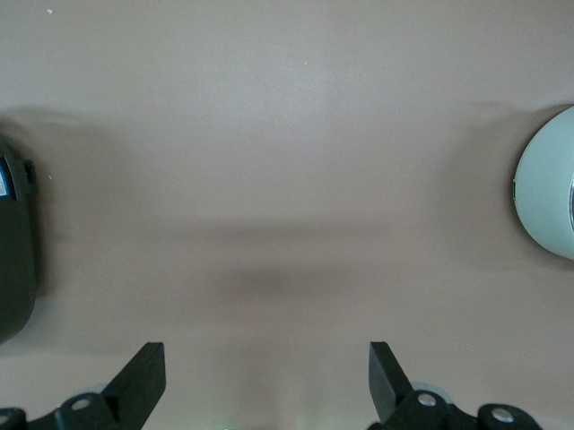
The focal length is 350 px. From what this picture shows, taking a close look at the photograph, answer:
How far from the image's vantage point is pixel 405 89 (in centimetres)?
52.8

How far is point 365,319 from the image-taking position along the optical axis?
1.981 ft

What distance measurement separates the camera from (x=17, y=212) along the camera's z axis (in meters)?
0.501

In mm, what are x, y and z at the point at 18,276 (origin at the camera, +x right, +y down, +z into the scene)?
(-406, 86, 515)

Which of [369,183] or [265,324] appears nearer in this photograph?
[369,183]

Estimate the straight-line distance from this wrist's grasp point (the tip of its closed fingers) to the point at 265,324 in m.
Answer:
0.459

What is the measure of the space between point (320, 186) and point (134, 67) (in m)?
0.338

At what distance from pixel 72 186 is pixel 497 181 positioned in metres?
0.687

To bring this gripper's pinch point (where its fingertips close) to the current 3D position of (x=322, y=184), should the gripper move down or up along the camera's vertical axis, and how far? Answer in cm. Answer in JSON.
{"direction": "up", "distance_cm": 11.7}

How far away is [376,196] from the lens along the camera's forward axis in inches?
22.11

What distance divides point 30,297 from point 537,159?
793 mm

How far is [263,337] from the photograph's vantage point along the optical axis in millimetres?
611

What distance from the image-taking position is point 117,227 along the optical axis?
1.873ft

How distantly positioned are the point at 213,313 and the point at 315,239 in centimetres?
22.0

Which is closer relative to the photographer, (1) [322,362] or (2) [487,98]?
(2) [487,98]

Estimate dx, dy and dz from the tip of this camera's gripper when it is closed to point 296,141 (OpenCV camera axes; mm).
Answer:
(21, -183, 380)

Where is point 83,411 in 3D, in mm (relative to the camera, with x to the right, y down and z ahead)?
(-60, 56, 100)

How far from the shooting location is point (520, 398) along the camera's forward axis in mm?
635

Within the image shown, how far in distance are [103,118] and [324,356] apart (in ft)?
1.772

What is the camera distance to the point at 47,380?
0.628 m

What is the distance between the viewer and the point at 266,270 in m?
0.586

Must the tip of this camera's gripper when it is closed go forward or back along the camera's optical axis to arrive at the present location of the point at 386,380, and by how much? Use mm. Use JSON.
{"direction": "back", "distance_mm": 42}

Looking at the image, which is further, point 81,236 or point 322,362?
point 322,362

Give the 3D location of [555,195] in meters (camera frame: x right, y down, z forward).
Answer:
(0.348, -0.030, 0.451)

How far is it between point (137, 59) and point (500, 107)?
1.837 feet
